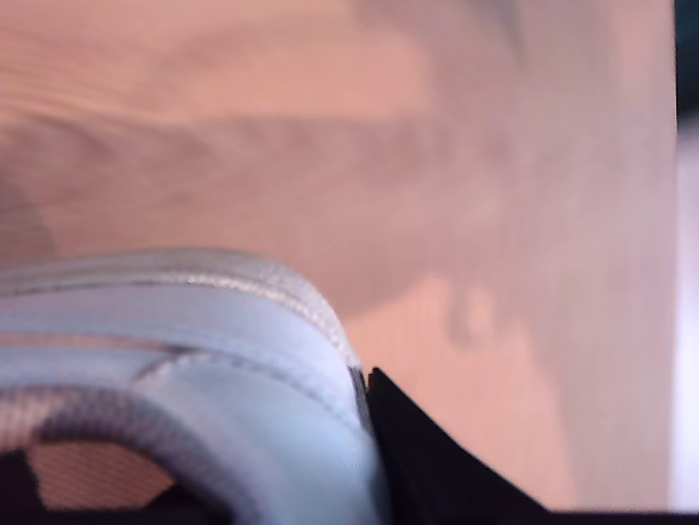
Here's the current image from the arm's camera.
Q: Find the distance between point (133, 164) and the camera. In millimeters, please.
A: 257 millimeters.
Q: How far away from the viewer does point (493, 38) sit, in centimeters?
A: 28.5 centimeters.
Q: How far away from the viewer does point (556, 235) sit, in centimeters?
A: 29.8 centimeters.
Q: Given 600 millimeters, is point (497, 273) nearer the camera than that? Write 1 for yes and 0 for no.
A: 1
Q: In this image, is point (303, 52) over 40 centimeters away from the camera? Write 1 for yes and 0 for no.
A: 0
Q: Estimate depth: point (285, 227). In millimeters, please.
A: 272 millimeters.
